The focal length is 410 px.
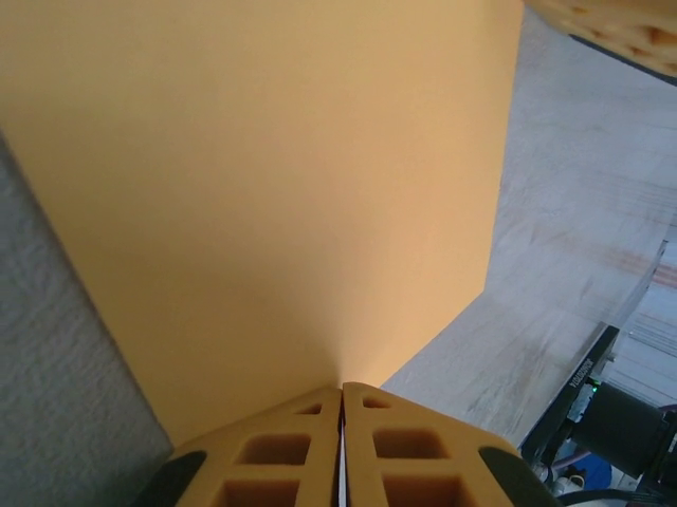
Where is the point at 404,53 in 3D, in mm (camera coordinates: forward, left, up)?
(70, -12, 34)

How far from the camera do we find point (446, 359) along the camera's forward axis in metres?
0.136

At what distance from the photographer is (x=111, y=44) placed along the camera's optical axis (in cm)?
4.0

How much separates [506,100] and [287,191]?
2.63 inches

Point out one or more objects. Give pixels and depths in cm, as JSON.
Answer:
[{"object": "paper", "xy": [264, 190], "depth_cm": 6.1}]

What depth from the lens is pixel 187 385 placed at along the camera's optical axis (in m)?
0.064

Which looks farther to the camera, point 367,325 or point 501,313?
point 501,313

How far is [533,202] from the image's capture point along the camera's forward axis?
139mm

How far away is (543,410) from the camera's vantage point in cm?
33.1

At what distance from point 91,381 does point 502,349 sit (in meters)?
0.166

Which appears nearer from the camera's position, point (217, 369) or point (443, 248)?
point (217, 369)

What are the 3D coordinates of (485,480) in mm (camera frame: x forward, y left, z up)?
(55, -20, -31)

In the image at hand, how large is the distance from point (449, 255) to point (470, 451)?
5.6cm

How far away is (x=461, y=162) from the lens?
3.80 inches

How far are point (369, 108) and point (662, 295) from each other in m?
0.694

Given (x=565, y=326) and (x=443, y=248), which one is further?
(x=565, y=326)

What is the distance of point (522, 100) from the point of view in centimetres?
10.6

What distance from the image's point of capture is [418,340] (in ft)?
0.378
